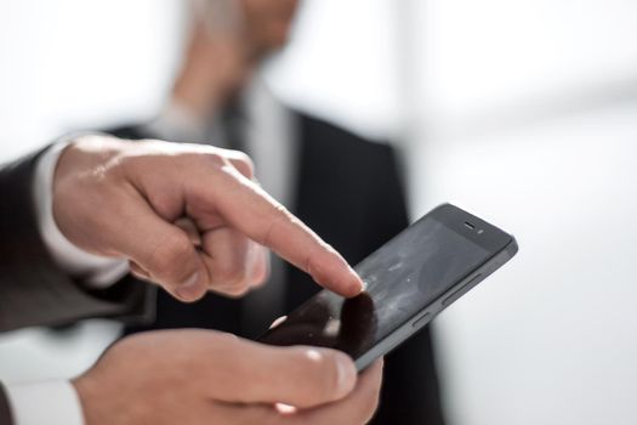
<question>How far does the camera sit from the smartphone (m)? A rough figure will do.</question>
<answer>0.47</answer>
